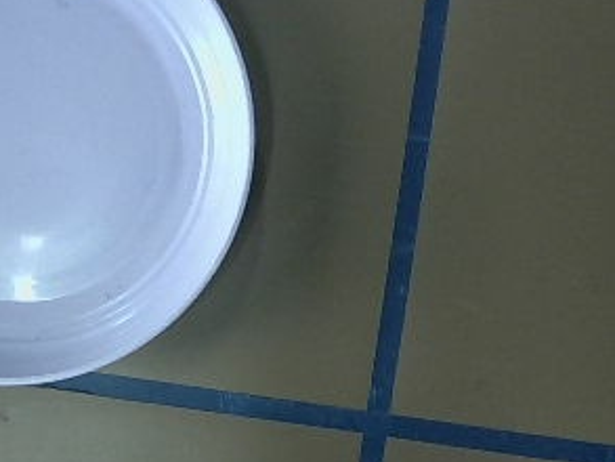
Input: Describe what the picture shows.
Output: A pale, glossy round plate, partly cut off at the left, sits on a brownish surface marked with crossing dark blue lines.
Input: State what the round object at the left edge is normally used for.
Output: It looks like a plate, which is normally used for serving or holding food.
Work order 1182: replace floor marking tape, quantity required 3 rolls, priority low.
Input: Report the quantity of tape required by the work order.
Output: 3 rolls
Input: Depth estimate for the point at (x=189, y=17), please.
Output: The depth is 394 millimeters.
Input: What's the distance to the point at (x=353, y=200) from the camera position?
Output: Estimated at 416 millimeters.
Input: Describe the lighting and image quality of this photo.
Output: The photo is fairly dim and slightly soft, with some bright glare reflecting off a shiny surface.
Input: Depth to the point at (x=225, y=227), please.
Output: 394 millimeters.
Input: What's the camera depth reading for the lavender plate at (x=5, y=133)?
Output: Somewhere near 403 millimeters.
